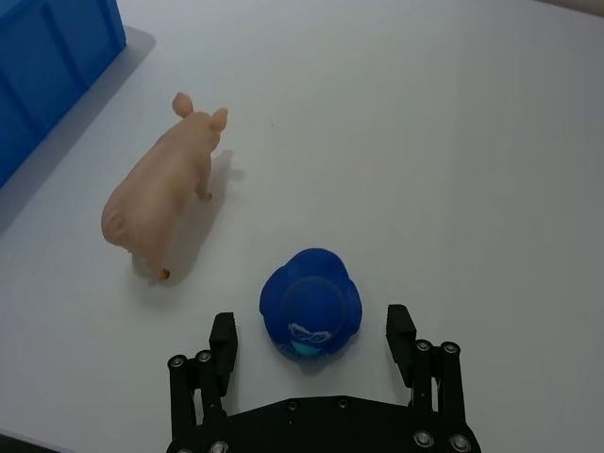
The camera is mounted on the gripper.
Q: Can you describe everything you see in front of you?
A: A pale surface holds a peach-pink toy pig facing away and a small rounded blue toy with a light marking on it. The blue toy sits between the two black fingers of my gripper. Part of a blue container shows in the upper left corner.
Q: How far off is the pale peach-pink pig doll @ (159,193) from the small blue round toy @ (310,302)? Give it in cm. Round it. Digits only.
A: 8
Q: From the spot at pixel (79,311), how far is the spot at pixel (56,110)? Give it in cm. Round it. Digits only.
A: 13
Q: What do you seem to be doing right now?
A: I seem to be lining up my open gripper to pick up an object from the pale surface.
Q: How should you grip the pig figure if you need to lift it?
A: Close your fingers gently across the sides of its body, keeping clear of its thin legs and ears.
